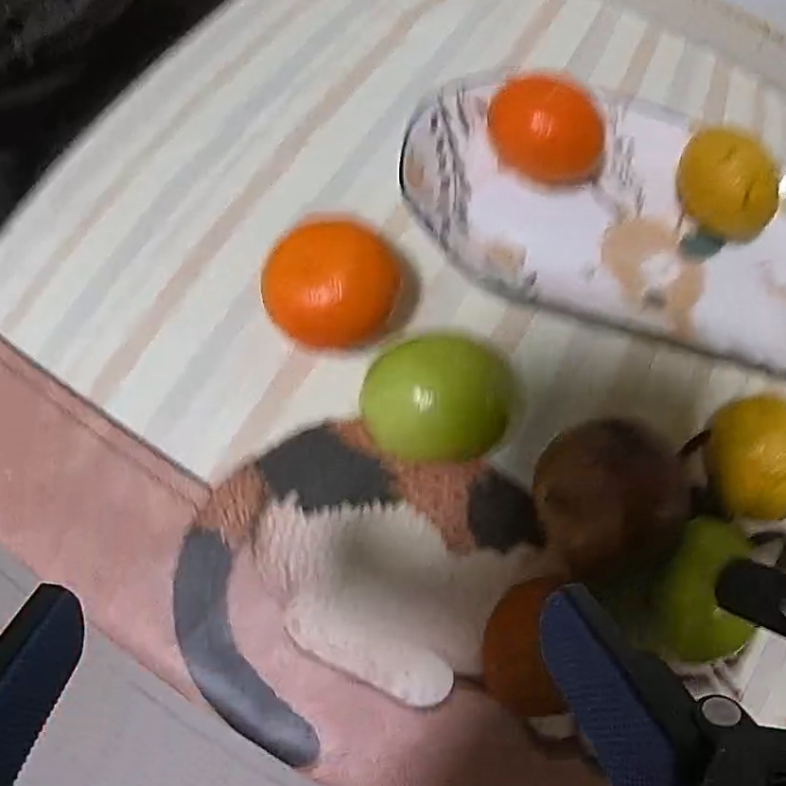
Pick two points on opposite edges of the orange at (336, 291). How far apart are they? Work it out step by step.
Real span ≈ 6.0 cm
Edges: (336, 216), (336, 351)
Apparent span = 351 − 216 = 135 px
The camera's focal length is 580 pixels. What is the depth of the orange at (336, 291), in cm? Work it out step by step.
Depth = focal length × real span / apparent span = 580 × 6.0 / 135 = 25.8 cm
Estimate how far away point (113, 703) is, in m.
0.990
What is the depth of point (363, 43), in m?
0.343
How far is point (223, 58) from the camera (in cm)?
35.6
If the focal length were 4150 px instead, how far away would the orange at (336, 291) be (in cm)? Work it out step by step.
Depth = focal length × real span / apparent span = 4150 × 6.0 / 135 = 184.4 cm
